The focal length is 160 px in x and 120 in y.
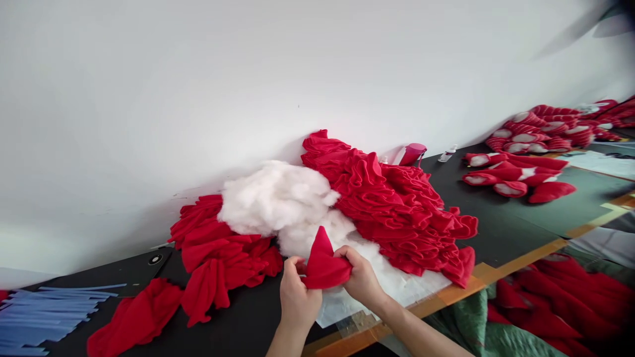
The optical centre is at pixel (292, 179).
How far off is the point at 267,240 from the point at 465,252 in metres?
0.617

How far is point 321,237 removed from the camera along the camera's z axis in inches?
13.31

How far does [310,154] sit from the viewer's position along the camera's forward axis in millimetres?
535

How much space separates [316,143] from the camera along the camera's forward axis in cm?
52.1

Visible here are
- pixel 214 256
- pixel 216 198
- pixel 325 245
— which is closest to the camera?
pixel 325 245

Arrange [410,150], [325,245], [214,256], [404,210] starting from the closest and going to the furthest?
[325,245] → [404,210] → [214,256] → [410,150]

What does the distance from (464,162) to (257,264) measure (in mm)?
1207

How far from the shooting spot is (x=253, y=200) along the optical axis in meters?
0.432

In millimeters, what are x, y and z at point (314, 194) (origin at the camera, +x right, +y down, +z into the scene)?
(60, 53, 421)

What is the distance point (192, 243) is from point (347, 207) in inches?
20.78

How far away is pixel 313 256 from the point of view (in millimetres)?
301

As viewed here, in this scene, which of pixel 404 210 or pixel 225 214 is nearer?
pixel 404 210

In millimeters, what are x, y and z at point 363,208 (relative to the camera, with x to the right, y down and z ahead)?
(180, 95, 393)

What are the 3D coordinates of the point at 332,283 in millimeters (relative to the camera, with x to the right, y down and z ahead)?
(66, 226, 256)

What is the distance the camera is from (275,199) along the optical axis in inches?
18.20

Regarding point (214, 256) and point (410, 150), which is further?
point (410, 150)

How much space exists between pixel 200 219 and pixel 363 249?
532 mm

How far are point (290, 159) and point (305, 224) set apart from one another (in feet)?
1.011

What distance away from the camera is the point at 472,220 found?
15.60 inches

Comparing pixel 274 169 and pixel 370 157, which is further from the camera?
pixel 274 169

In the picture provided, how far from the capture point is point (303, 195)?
0.417 m

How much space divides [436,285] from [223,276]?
0.571 m

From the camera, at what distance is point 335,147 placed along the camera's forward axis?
533 millimetres
